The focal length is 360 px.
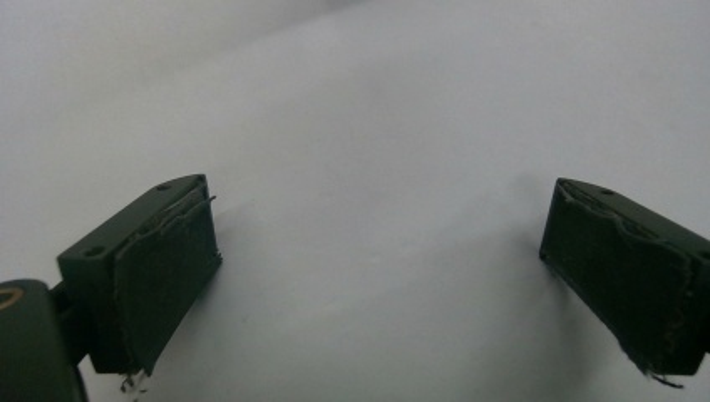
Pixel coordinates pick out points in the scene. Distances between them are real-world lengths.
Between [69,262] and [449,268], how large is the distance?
103mm

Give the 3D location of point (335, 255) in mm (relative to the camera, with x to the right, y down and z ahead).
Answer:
(-7, 19, 127)

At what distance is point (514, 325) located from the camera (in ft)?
0.388

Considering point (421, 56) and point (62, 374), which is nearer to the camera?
point (62, 374)

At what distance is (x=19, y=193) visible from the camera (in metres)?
0.136

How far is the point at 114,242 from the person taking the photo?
0.068 meters

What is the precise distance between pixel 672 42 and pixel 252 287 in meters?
0.193

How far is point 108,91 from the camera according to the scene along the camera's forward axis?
0.149 metres

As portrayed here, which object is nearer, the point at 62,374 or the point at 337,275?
the point at 62,374

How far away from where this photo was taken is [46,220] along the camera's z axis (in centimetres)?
13.4

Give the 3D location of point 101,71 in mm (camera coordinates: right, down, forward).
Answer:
(-107, -55, 152)

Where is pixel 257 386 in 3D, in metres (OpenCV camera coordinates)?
(-0.031, 0.059, 0.115)

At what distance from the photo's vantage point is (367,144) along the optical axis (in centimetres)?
13.8

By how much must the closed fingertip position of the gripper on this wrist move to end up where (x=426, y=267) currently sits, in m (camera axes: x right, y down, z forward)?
(0.014, 0.021, 0.013)

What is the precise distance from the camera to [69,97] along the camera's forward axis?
14.8cm

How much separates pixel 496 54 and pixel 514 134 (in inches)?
1.46

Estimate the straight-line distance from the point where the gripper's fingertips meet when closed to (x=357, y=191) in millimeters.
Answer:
24

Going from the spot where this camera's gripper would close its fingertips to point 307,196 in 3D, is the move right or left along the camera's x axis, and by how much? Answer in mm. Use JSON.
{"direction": "left", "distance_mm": 27}

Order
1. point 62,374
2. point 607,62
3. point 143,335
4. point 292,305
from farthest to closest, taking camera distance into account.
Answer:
point 607,62 > point 292,305 > point 143,335 > point 62,374

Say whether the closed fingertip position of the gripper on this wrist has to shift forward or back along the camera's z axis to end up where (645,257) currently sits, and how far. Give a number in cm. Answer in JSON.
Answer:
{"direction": "back", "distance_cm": 4.7}

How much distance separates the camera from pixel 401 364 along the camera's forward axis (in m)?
0.116

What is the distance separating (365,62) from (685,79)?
128 millimetres

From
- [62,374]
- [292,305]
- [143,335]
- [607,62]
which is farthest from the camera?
[607,62]

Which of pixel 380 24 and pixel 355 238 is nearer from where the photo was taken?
pixel 355 238

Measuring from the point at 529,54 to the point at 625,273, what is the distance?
112 mm

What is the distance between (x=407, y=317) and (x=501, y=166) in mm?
64

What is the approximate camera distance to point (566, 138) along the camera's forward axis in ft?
0.450
